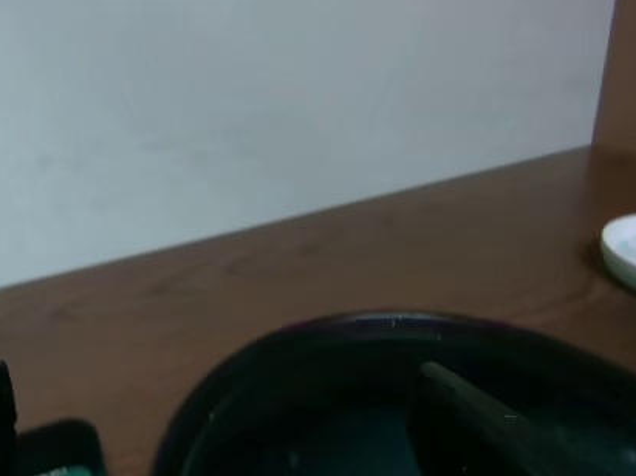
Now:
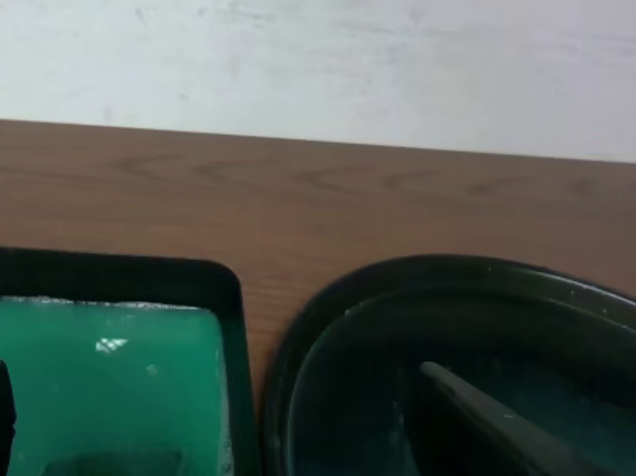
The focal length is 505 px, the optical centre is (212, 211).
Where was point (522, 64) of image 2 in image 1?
[308, 134]
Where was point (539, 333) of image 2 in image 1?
[375, 370]
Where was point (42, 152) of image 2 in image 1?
out of view
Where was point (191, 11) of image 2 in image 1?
[5, 171]
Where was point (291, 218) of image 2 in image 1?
[148, 336]
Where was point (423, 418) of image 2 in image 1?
on the gripper
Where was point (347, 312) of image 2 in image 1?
[211, 416]
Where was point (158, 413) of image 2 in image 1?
out of view
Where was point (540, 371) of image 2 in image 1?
[381, 407]
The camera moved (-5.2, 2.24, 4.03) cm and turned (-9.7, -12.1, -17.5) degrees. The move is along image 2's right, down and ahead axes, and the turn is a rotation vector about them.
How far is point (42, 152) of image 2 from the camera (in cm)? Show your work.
In image 1: out of view, so can't triangulate
Estimated depth ≈ 52.8 cm
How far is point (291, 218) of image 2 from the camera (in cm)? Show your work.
In image 1: (148, 336)
Lens distortion: small
With the camera's turn undone = (148, 336) rotated by (9.7, 12.1, 17.5) degrees = (233, 240)
Shift in x = 233 - 291 = -58 px
Pixels from centre = 233 - 212 = 21 px
Depth = (focal length * move right - pixels from centre * move ahead) / shift = (505 * (-5.2) - 21 * 4.03) / (-58) = (-2626 - 84.63) / (-58) = -2710.63 / (-58) = 46.7 cm
